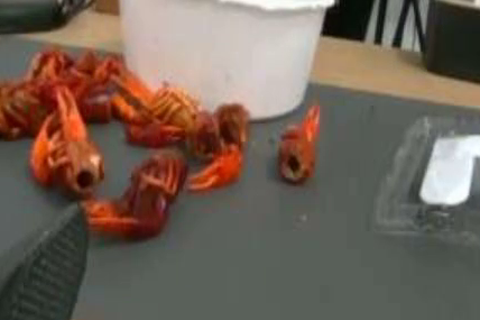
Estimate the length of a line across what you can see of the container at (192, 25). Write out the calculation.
Physical span ≈ 18.4 cm
Edge pixels: (120, 9), (314, 53)
Span in pixels = sqrt((314 - 120)^2 + (53 - 9)^2) = 199 px
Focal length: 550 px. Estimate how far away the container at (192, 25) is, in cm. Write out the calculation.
Depth = focal length * physical span / span in pixels = 550 * 18.4 / 199 = 50.9 cm
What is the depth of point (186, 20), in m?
0.47
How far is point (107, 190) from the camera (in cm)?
38.1
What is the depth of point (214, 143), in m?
0.42
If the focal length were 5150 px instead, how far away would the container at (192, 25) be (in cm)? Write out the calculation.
Depth = focal length * physical span / span in pixels = 5150 * 18.4 / 199 = 476.2 cm
